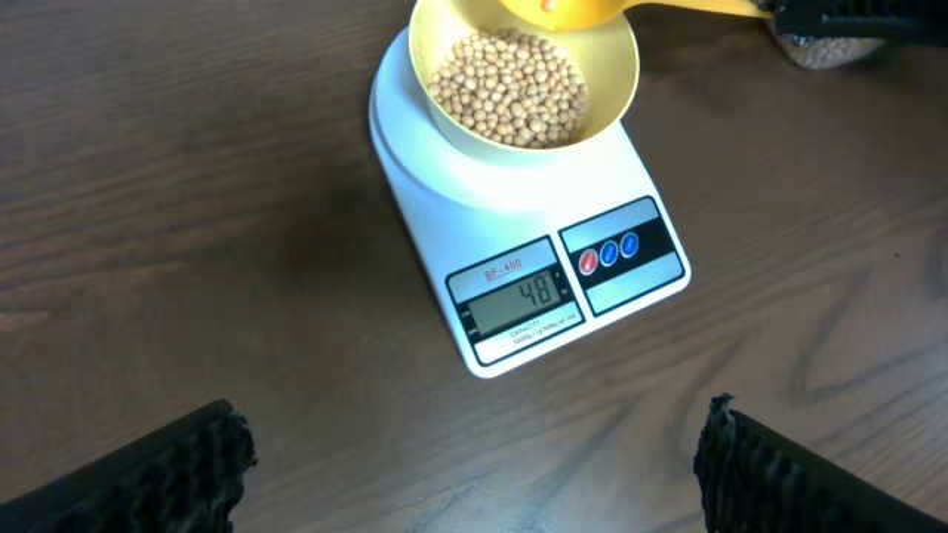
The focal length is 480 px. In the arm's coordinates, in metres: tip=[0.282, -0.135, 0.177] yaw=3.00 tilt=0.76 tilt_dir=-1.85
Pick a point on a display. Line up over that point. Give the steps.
Display: pixel (531, 295)
Where the gripper would land: (434, 421)
Offset right in the image ≈ 0.052 m
Offset up in the image ≈ 0.069 m
Image right, in the arm's axes = (cos(yaw), sin(yaw)) = (cos(3.00), sin(3.00)) = (-0.990, 0.141)
Image up, in the arm's axes = (-sin(yaw), cos(yaw)) = (-0.141, -0.990)
Move = offset right · image right + offset up · image up = 0.052 · (-0.990, 0.141) + 0.069 · (-0.141, -0.990) = (-0.061, -0.061) m
Target = tip + move = (0.282, -0.135) + (-0.061, -0.061) = (0.221, -0.196) m
Length of the move = √((-0.061)² + (-0.061)²) = 0.086 m
Lined up already (within 0.02 m)? 0.086 ≥ 0.02, so no
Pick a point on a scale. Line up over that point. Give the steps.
Scale: pixel (548, 243)
Where the gripper would land: (434, 421)
Offset right in the image ≈ 0.062 m
Offset up in the image ≈ 0.100 m
Image right, in the arm's axes = (cos(yaw), sin(yaw)) = (cos(3.00), sin(3.00)) = (-0.990, 0.141)
Image up, in the arm's axes = (-sin(yaw), cos(yaw)) = (-0.141, -0.990)
Move = offset right · image right + offset up · image up = 0.062 · (-0.990, 0.141) + 0.100 · (-0.141, -0.990) = (-0.075, -0.090) m
Target = tip + move = (0.282, -0.135) + (-0.075, -0.090) = (0.207, -0.225) m
Length of the move = √((-0.075)² + (-0.090)²) = 0.117 m
Lined up already (within 0.02 m)? 0.117 ≥ 0.02, so no
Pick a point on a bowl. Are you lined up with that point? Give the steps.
Bowl: pixel (600, 46)
Where the gripper would land: (434, 421)
Offset right in the image ≈ 0.083 m
Offset up in the image ≈ 0.203 m
Image right, in the arm's axes = (cos(yaw), sin(yaw)) = (cos(3.00), sin(3.00)) = (-0.990, 0.141)
Image up, in the arm's axes = (-sin(yaw), cos(yaw)) = (-0.141, -0.990)
Move = offset right · image right + offset up · image up = 0.083 · (-0.990, 0.141) + 0.203 · (-0.141, -0.990) = (-0.111, -0.189) m
Target = tip + move = (0.282, -0.135) + (-0.111, -0.189) = (0.171, -0.324) m
Length of the move = √((-0.111)² + (-0.189)²) = 0.219 m
Lined up (within 0.02 m)? 0.219 ≥ 0.02, so no
